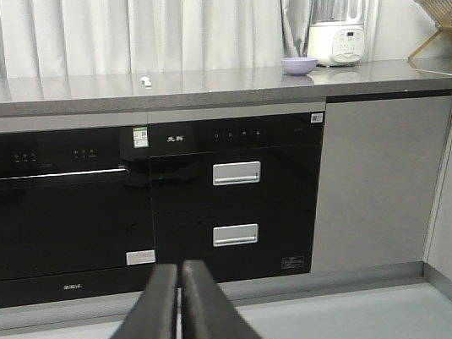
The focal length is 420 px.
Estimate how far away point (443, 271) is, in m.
1.61
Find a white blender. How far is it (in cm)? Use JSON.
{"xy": [336, 21], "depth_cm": 177.2}
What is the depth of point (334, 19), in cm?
180.4
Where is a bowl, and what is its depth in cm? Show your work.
Position in the image: (302, 65)
Opposite edges: (282, 65), (315, 65)
Size in the image = 315 - 282 = 33 px
Real size: about 11.4 cm
Depth = focal length * real size / size in the image = 420 * 11.4 / 33 = 145.1 cm
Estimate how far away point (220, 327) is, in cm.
8.5
